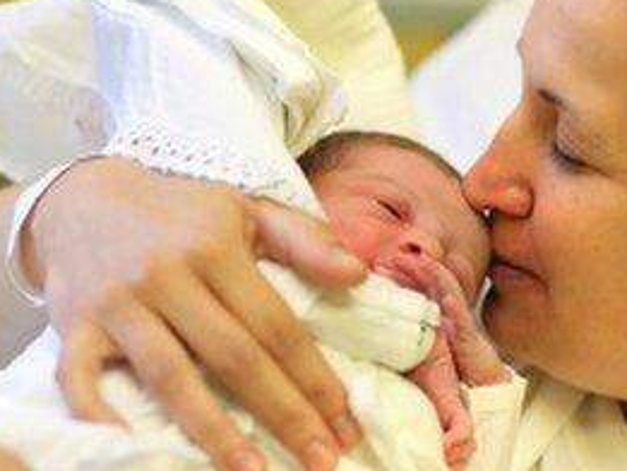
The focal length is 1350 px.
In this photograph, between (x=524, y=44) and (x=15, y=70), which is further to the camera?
(x=15, y=70)

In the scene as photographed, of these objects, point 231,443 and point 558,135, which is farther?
point 558,135

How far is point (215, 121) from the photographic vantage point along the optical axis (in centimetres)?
96

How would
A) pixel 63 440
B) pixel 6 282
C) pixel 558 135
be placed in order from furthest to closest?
pixel 6 282, pixel 558 135, pixel 63 440

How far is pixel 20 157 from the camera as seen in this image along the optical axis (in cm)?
128

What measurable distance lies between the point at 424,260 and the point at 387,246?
0.03 meters

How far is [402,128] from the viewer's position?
48.3 inches

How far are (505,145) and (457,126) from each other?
21.0 inches

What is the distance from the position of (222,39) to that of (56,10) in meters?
0.24

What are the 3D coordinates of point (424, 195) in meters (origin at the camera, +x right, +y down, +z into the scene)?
(0.08, -0.03, 1.00)

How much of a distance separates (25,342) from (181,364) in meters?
0.38

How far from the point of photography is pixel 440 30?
6.59 ft

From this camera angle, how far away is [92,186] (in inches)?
36.9

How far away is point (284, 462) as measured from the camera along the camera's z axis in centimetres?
82

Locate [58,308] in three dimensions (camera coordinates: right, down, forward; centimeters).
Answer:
(-16, 5, 88)

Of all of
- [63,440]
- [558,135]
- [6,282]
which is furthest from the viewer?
[6,282]

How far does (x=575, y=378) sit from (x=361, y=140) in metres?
0.26

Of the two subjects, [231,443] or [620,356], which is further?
[620,356]

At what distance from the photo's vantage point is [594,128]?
884 mm

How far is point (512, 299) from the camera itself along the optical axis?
3.19ft

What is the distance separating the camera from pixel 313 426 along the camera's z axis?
803 mm

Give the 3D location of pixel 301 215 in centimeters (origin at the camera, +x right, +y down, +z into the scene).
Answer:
(-1, -1, 90)

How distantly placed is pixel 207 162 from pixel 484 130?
0.59m
